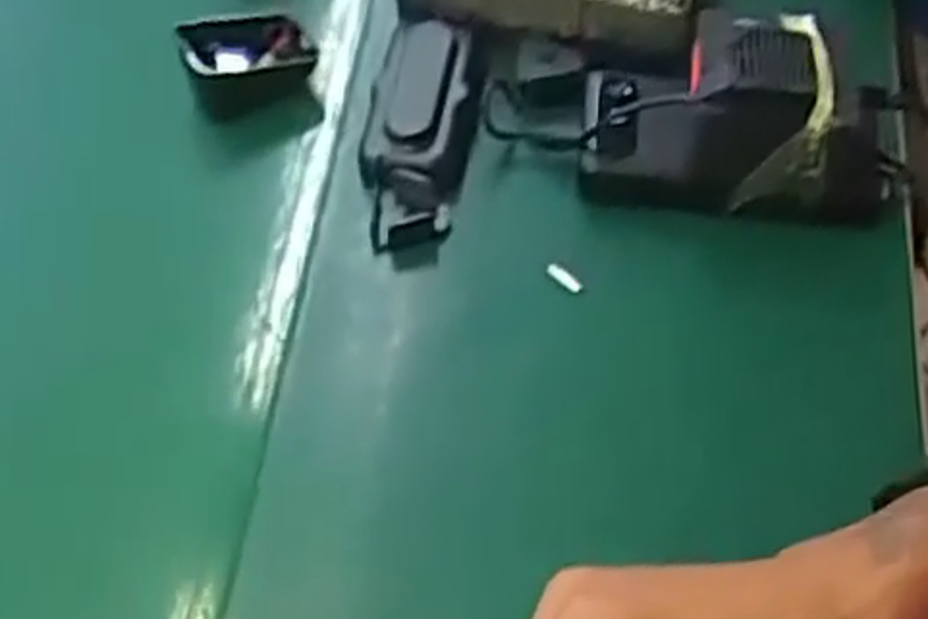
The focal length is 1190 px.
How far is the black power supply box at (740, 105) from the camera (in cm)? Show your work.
Opposite edges: (580, 142), (900, 167)
True size ≈ 15.8 cm
Apparent size = √((900 − 580)² + (167 − 142)²) = 321 px
Distance = focal length × true size ÷ apparent size = 1190 × 15.8 ÷ 321 = 58.6 cm
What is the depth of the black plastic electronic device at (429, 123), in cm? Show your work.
Opposite edges: (444, 21), (392, 253)
True size ≈ 12.1 cm
Apparent size = √((444 − 392)² + (253 − 21)²) = 238 px
Distance = focal length × true size ÷ apparent size = 1190 × 12.1 ÷ 238 = 60.5 cm
